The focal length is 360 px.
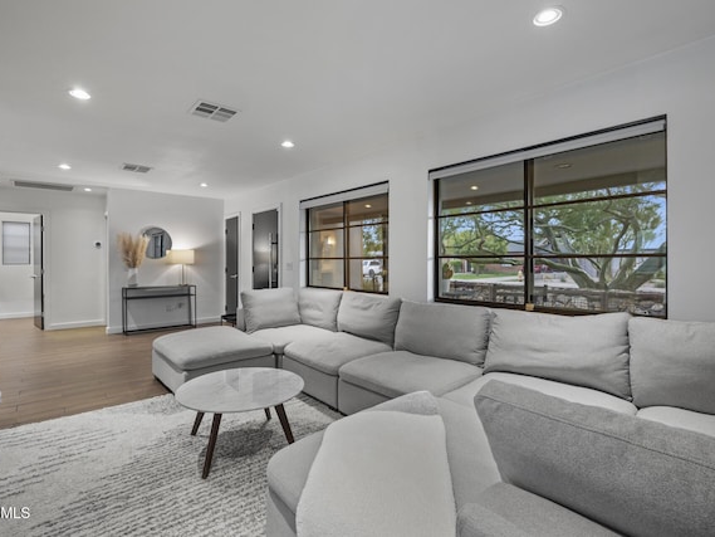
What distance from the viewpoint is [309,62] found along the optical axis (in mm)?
2259

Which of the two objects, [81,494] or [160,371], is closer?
[81,494]

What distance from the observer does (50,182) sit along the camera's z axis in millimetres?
5454

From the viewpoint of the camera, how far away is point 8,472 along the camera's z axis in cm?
200

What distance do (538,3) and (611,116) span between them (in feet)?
3.56

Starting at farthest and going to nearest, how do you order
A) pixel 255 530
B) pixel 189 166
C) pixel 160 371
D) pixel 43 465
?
pixel 189 166 → pixel 160 371 → pixel 43 465 → pixel 255 530

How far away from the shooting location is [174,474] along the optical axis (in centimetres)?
202

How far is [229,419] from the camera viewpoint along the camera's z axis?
8.86ft

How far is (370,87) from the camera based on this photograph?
2605 millimetres

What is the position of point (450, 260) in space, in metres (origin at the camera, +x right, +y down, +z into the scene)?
(0.90, -0.07, 3.52)

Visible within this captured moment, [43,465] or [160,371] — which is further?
[160,371]

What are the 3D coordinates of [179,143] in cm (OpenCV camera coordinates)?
(-192, -133, 376)

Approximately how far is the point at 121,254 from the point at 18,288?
3587 mm

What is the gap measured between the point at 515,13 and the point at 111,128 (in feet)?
11.2

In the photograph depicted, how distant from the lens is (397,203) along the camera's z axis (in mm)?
3794

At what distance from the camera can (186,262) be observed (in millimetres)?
6417

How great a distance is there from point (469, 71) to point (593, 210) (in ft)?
4.38

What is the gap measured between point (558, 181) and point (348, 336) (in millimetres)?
2249

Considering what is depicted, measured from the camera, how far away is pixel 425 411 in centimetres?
147

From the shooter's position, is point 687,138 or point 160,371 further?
point 160,371

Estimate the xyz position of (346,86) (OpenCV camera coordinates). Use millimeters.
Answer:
(-86, -1315, 2581)

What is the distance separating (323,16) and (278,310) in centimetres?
300

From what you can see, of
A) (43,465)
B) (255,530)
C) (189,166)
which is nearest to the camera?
(255,530)
